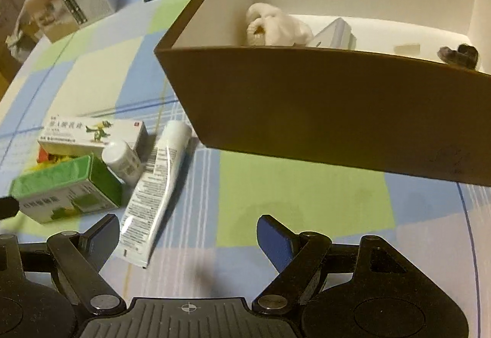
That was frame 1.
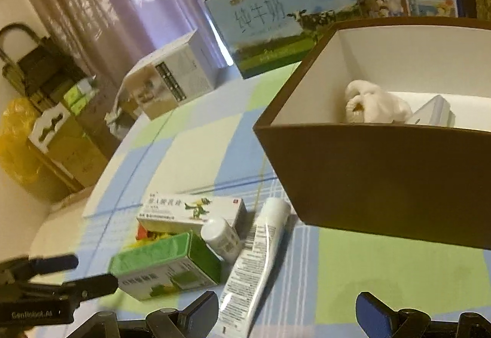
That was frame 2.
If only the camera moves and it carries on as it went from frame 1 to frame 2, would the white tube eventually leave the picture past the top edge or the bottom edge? the bottom edge
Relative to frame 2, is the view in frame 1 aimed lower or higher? lower
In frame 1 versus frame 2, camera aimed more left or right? right
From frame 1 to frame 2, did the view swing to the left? yes
